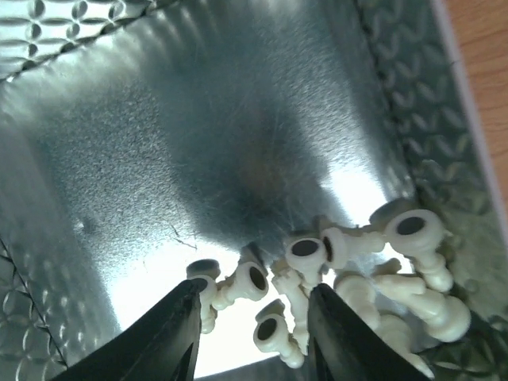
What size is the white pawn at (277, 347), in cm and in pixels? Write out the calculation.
Actual size ≈ 2.2 cm
Edges: (262, 318), (286, 364)
Size in pixels = √((286 − 262)² + (364 − 318)²) = 52 px
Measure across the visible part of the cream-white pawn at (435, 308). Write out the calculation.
Actual size ≈ 3.4 cm
Edges: (397, 275), (464, 334)
Size in pixels = √((464 − 397)² + (334 − 275)²) = 89 px
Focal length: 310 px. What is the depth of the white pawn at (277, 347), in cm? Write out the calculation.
Distance = focal length × actual size / size in pixels = 310 × 2.2 / 52 = 13.1 cm
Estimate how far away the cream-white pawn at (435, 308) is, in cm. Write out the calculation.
Distance = focal length × actual size / size in pixels = 310 × 3.4 / 89 = 11.8 cm
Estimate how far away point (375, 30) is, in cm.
11.1
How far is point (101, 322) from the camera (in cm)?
13.9
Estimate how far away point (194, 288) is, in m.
0.084
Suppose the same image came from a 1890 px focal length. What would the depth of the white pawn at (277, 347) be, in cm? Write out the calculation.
Distance = focal length × actual size / size in pixels = 1890 × 2.2 / 52 = 80.0 cm
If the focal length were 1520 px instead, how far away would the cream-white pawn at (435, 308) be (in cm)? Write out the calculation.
Distance = focal length × actual size / size in pixels = 1520 × 3.4 / 89 = 58.1 cm
